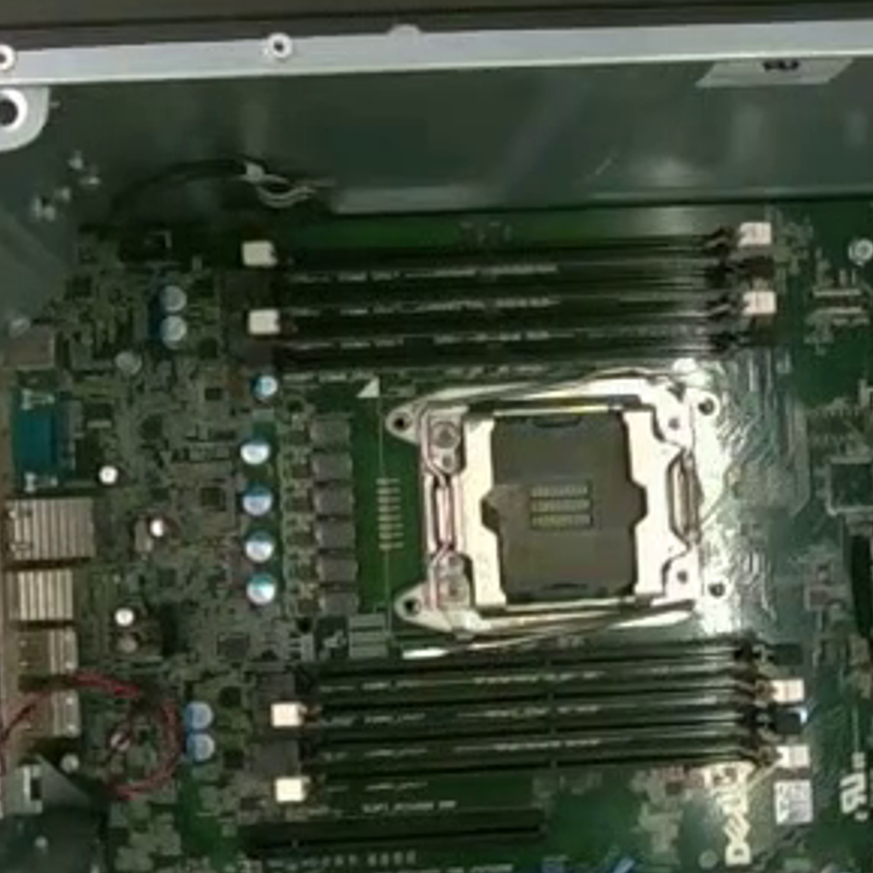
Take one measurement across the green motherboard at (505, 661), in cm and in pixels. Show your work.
Real size ≈ 25.5 cm
Edges: (22, 672), (871, 653)
Apparent size = √((871 - 22)² + (672 - 653)²) = 849 px
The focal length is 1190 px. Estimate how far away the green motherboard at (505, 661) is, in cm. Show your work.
Distance from the camera = focal length × real size / apparent size = 1190 × 25.5 / 849 = 35.7 cm
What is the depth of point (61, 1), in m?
0.21
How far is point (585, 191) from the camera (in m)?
0.35
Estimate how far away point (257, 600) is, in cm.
35.2
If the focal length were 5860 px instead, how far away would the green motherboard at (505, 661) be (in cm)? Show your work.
Distance from the camera = focal length × real size / apparent size = 5860 × 25.5 / 849 = 176.0 cm
